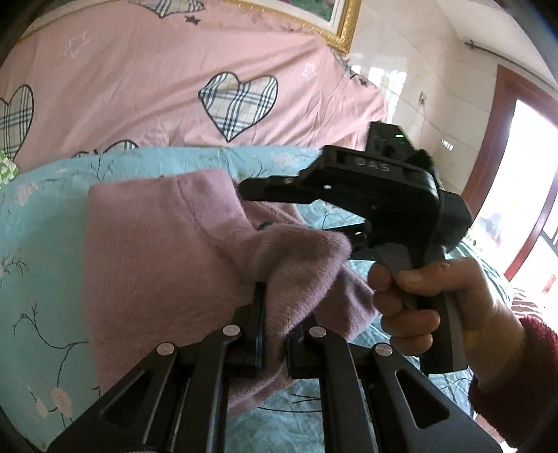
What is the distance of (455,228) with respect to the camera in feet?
0.353

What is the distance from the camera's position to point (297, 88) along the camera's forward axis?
1.615 feet

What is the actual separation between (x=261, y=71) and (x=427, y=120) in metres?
1.430

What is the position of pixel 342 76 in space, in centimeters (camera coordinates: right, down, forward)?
(22.6, -52.7, 54.8)

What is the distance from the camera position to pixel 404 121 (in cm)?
106.4

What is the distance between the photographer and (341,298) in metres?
0.205

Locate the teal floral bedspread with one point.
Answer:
[35,279]

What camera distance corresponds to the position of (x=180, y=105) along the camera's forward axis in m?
0.364

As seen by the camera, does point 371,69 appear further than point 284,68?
Yes

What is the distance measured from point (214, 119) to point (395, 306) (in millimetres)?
490

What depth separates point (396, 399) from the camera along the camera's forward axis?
0.039 meters

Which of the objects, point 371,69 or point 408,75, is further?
point 408,75

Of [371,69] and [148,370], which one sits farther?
[371,69]

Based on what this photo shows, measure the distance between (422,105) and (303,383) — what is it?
5.438 ft

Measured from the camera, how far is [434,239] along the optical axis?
11.6 centimetres

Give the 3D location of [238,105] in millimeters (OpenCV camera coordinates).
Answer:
(-86, -302, 435)

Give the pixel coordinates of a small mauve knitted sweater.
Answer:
[157, 251]

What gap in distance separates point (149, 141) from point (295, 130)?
15.01 inches

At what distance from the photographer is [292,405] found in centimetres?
14.3
